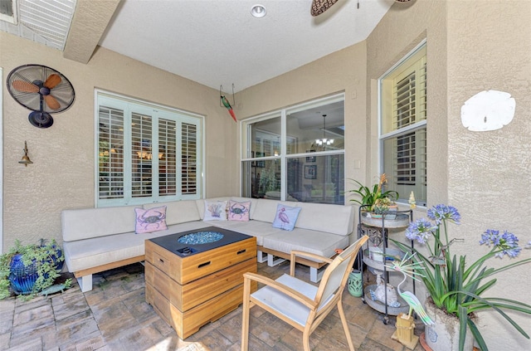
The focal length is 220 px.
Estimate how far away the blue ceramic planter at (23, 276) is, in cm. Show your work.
Opposite edges: (20, 254), (20, 294)
True span: about 39.4 cm
Span in the image = 294 - 254 = 40 px
Distance = focal length * true span / span in the image = 220 * 39.4 / 40 = 216.7 cm
